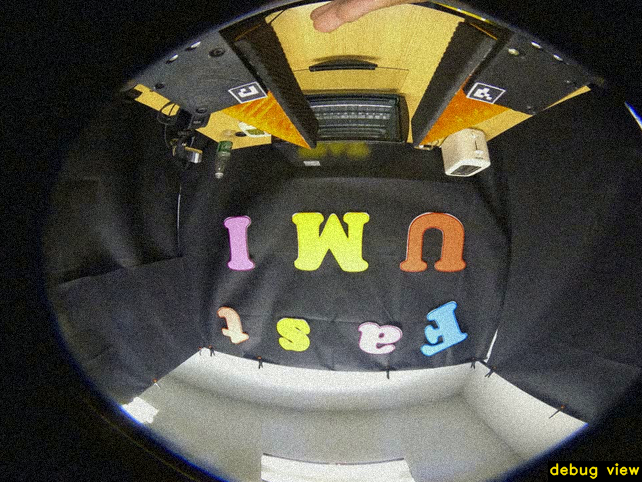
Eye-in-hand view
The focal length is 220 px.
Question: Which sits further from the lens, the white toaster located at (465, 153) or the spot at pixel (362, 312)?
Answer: the spot at pixel (362, 312)

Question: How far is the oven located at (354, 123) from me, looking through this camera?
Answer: 54.7 cm

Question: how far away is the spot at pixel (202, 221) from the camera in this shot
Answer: 99.3 cm

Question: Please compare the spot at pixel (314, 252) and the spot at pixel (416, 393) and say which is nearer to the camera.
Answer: the spot at pixel (314, 252)

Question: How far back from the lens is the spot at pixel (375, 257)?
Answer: 88.6 cm

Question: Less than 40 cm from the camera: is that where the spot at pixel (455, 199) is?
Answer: no

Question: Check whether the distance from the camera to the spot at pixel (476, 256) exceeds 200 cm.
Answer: no

